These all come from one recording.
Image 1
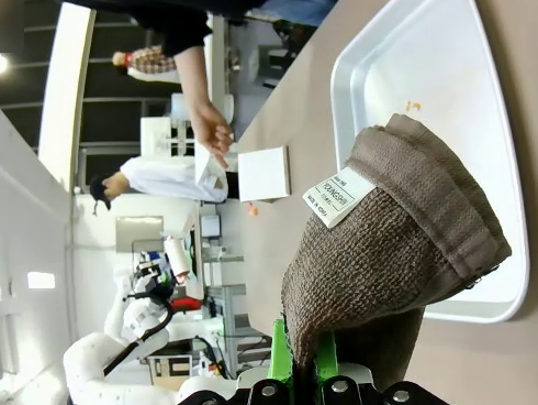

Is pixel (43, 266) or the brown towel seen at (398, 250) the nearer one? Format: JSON {"answer": "brown towel seen at (398, 250)"}
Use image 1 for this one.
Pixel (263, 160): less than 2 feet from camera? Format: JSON {"answer": false}
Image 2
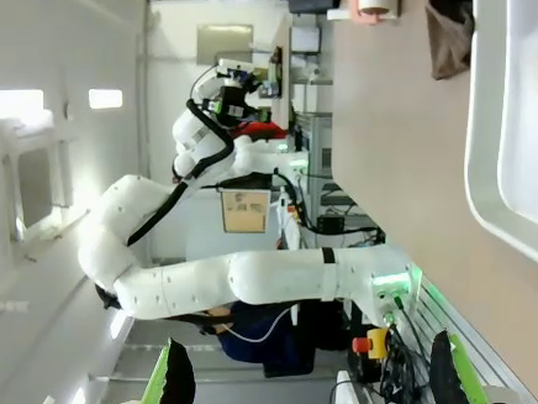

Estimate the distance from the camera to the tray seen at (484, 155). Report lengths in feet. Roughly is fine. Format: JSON {"answer_ft": 1}
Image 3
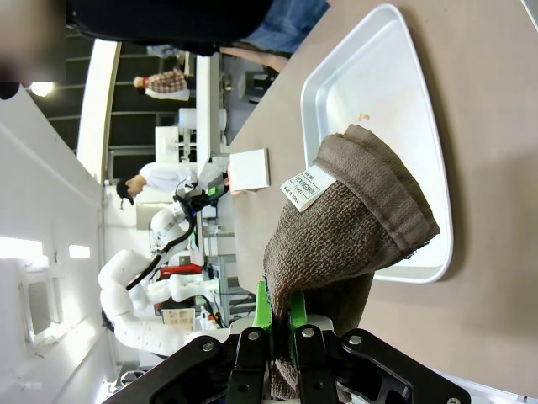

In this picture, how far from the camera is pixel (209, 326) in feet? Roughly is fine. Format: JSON {"answer_ft": 8}
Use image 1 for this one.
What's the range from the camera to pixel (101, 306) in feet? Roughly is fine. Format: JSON {"answer_ft": 18}
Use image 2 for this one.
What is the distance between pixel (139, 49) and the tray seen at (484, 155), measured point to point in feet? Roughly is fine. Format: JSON {"answer_ft": 19}
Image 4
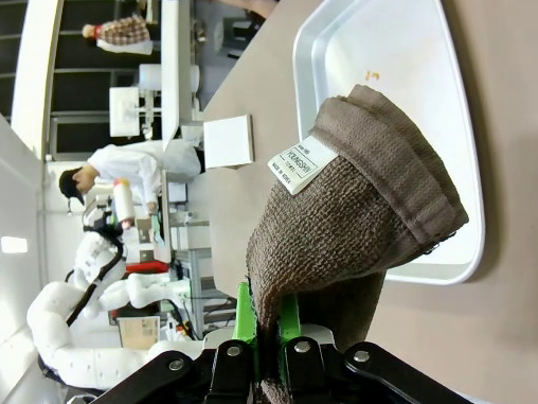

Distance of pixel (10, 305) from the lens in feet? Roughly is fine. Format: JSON {"answer_ft": 11}
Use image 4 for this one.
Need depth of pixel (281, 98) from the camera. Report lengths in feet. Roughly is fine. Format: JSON {"answer_ft": 2}
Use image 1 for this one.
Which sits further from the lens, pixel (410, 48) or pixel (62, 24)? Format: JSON {"answer": "pixel (62, 24)"}
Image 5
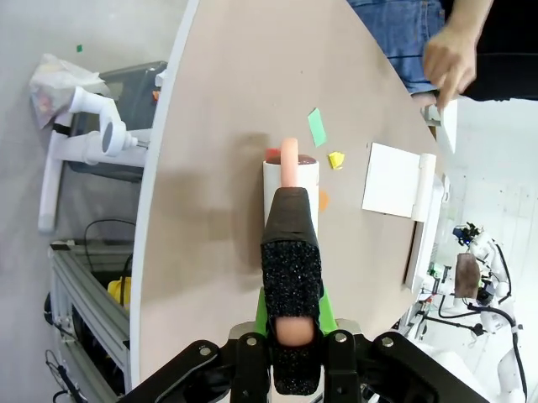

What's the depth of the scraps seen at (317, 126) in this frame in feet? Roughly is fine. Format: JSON {"answer_ft": 1}
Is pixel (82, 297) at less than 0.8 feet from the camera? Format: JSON {"answer": false}
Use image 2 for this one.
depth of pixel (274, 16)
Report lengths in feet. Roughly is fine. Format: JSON {"answer_ft": 18}
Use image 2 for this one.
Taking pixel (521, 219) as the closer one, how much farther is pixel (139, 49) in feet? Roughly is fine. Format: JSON {"answer_ft": 17}
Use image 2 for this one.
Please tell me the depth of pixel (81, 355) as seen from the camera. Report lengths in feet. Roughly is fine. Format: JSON {"answer_ft": 11}
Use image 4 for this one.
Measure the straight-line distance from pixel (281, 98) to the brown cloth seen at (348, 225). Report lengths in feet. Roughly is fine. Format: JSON {"answer_ft": 2}
